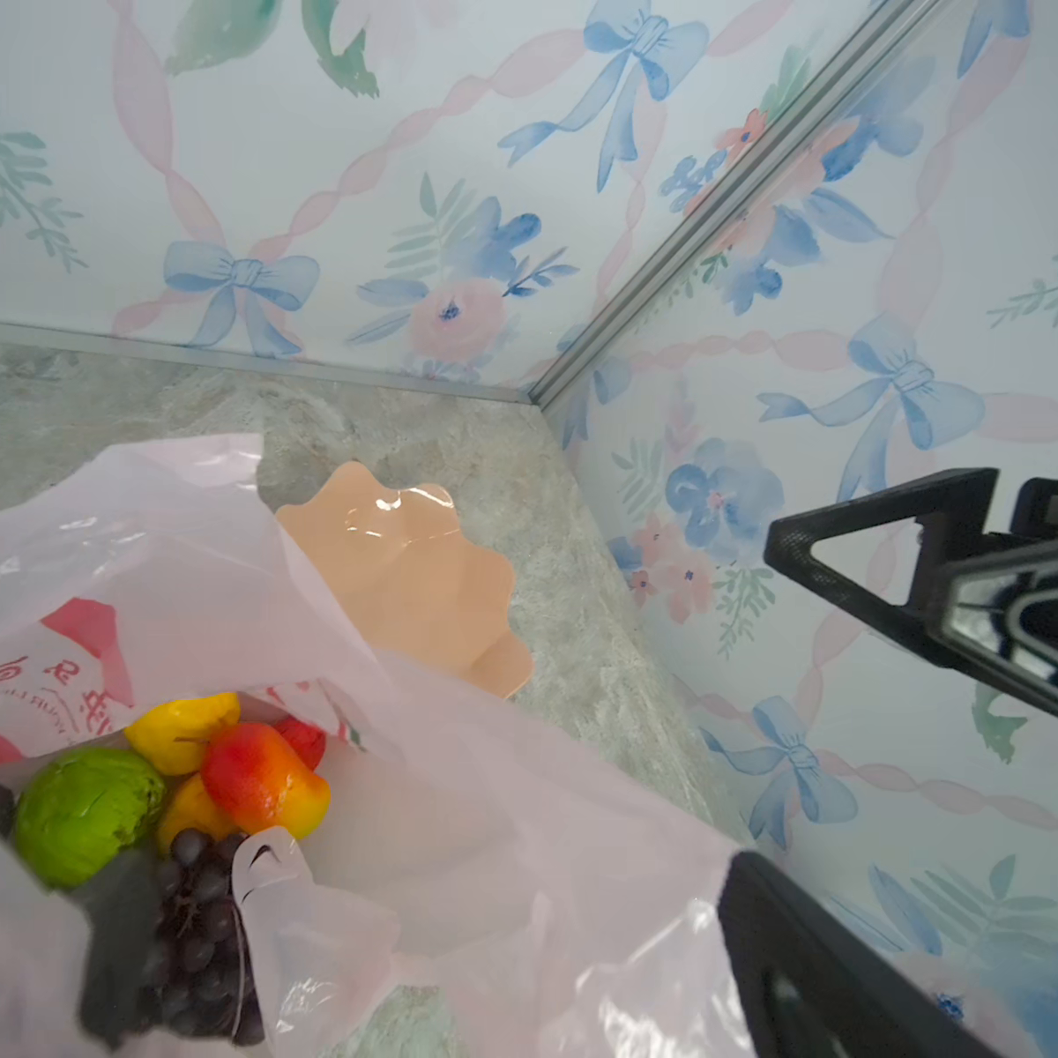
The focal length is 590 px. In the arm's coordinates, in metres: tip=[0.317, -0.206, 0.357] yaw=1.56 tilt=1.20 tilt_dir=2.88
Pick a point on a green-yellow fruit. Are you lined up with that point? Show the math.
Green-yellow fruit: at (90, 802)
Where the gripper would land, going straight down: (106, 985)
Offset right in the image ≈ -0.040 m
Offset up in the image ≈ 0.067 m
Image right, in the arm's axes = (cos(yaw), sin(yaw)) = (cos(1.56), sin(1.56)) = (0.011, 1.000)
Image up, in the arm's axes = (-sin(yaw), cos(yaw)) = (-1.000, 0.011)
Move = offset right × image right + offset up × image up = -0.040 × (0.011, 1.000) + 0.067 × (-1.000, 0.011) = (-0.067, -0.039) m
Target = tip + move = (0.317, -0.206) + (-0.067, -0.039) = (0.250, -0.245) m
Length of the move = √((-0.067)² + (-0.039)²) = 0.078 m
Lined up (within 0.02 m)? 0.078 ≥ 0.02, so no
